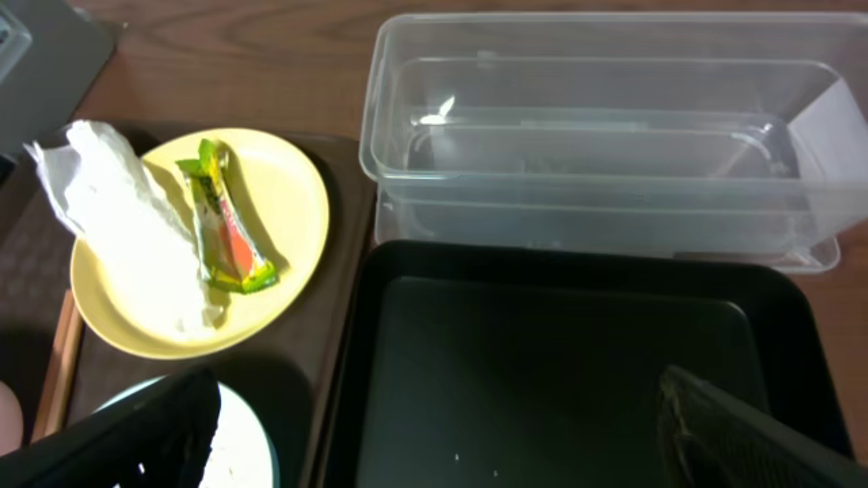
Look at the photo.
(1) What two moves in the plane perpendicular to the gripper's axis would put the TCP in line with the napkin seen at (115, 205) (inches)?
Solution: 9.1 in to the left, 1.5 in down
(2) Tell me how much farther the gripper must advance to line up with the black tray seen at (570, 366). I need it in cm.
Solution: ~15.5 cm
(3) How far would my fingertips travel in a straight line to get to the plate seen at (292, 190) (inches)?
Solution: ~11.2 in
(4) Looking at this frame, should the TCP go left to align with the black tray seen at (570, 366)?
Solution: no
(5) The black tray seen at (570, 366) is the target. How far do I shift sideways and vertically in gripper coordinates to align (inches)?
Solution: 3.6 in to the right, 4.8 in down
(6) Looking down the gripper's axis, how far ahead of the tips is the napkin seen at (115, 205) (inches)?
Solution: ~9.0 in
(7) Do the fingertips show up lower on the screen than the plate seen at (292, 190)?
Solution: yes
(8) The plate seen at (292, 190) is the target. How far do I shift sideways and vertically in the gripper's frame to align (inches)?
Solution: 4.3 in to the left, 1.4 in down
